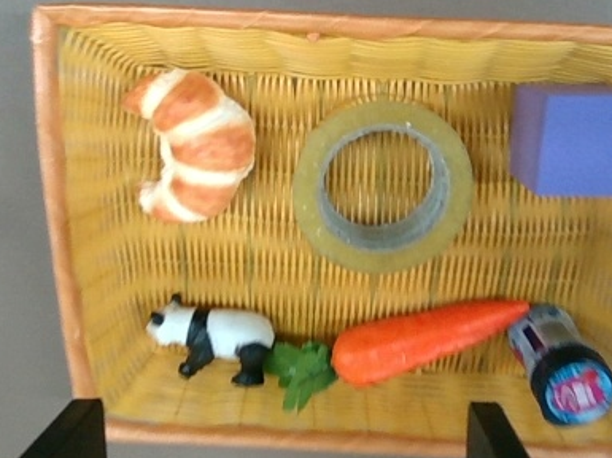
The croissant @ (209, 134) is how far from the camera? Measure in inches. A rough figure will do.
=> About 15 inches.
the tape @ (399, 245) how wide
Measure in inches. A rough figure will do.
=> About 4 inches.
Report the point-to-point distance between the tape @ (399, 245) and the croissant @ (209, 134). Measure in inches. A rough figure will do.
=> About 5 inches.
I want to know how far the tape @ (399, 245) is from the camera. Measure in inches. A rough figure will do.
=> About 16 inches.
